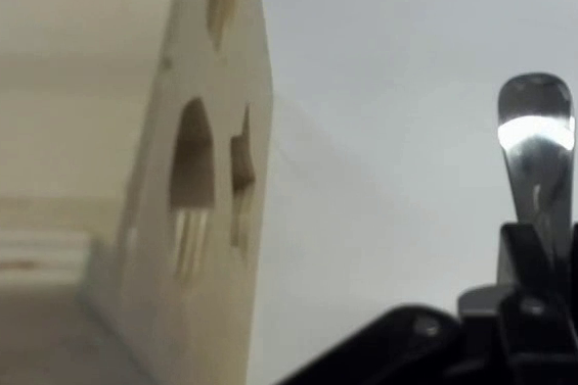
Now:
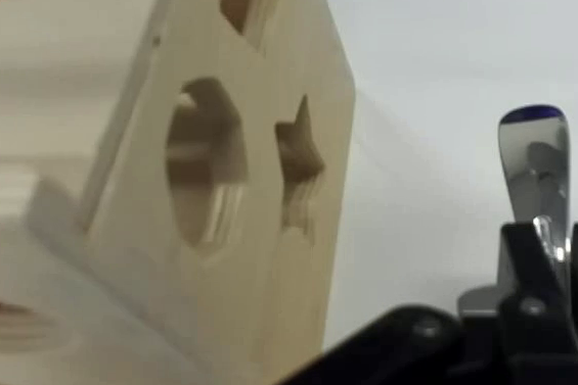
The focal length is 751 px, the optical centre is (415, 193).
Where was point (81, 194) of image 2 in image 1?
[115, 246]
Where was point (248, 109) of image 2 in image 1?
[216, 127]
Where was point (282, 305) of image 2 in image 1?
[228, 332]
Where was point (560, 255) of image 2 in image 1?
moved
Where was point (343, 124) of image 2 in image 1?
[265, 130]
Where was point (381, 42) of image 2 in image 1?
[298, 44]
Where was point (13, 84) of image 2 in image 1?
[3, 105]
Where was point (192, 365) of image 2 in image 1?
out of view
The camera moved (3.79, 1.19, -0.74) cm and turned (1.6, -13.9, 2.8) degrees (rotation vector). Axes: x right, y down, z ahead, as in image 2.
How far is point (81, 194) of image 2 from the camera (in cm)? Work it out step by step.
Same point in image 1: (115, 246)
Lens distortion: small
With the camera's turn undone = (115, 246) rotated by (-1.6, 13.9, -2.8) degrees = (314, 273)
Shift in x = 314 - 81 = 233 px
Pixels from centre = 314 - 415 = -101 px
Depth = (focal length · move right - pixels from centre · move ahead) / shift = (751 · 3.79 - (-101) · (-0.74)) / 233 = (2846.29 - 74.74) / 233 = 2771.55 / 233 = 11.9 cm
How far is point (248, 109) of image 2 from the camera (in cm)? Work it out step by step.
Same point in image 1: (216, 127)
Lens distortion: small
With the camera's turn undone = (216, 127) rotated by (-1.6, 13.9, -2.8) degrees = (400, 155)
Shift in x = 400 - 248 = 152 px
Pixels from centre = 400 - 415 = -15 px
Depth = (focal length · move right - pixels from centre · move ahead) / shift = (751 · 3.79 - (-15) · (-0.74)) / 152 = (2846.29 - 11.1) / 152 = 2835.19 / 152 = 18.7 cm
